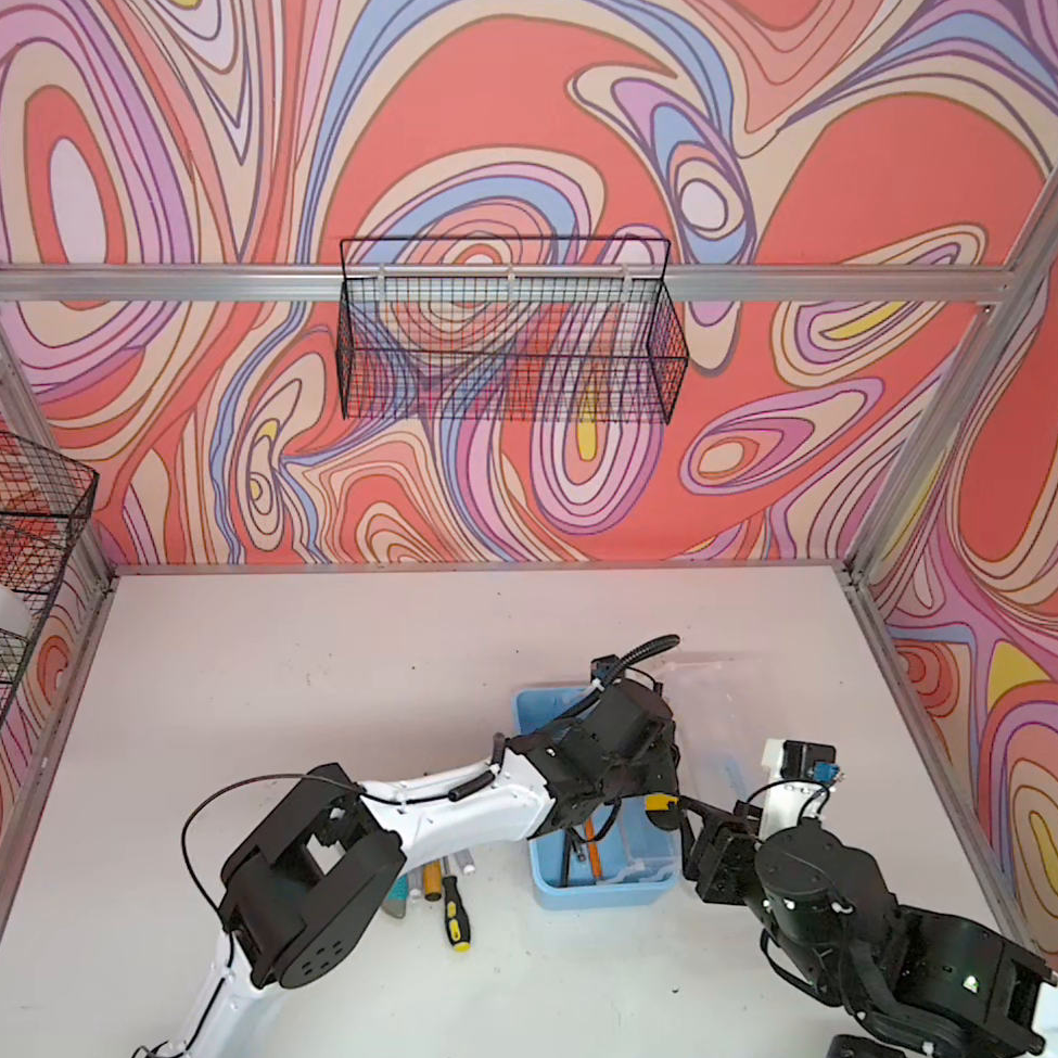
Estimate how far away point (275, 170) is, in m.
0.86
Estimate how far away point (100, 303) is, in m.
0.95
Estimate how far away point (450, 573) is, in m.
1.27
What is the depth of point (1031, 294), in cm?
91.8
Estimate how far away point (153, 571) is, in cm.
127.2
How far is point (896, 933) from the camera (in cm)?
53.1
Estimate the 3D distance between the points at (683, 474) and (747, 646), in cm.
26.6
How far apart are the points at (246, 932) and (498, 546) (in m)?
0.82
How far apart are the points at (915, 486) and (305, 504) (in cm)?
88.7
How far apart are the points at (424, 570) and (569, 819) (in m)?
0.66
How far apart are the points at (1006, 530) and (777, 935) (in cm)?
63.7
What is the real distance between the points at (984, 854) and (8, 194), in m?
1.37
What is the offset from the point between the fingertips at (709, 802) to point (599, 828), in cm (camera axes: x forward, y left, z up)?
7.3, 8.6, -4.1
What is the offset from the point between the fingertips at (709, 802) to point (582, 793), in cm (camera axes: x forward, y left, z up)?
-3.9, 12.3, 1.5
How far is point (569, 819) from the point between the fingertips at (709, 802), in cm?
14.0
